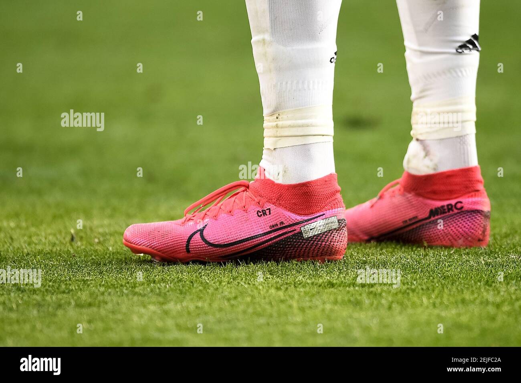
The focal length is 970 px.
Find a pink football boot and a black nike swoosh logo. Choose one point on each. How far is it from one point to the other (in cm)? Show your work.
Pink football boot: at (251, 225), depth ≈ 125.6 cm
Black nike swoosh logo: at (247, 238), depth ≈ 125.2 cm
Gap across the image ≈ 1.7 cm
Depth gap = 125.6 − 125.2 = 0.4 cm
Distance = √(gap across the image² + depth gap²) = √(1.7² + 0.4²) = 1.7 cm
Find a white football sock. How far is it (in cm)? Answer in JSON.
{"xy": [298, 163], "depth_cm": 123.8}
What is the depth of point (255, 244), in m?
1.25
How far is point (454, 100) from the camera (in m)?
1.38
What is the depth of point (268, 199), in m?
1.26
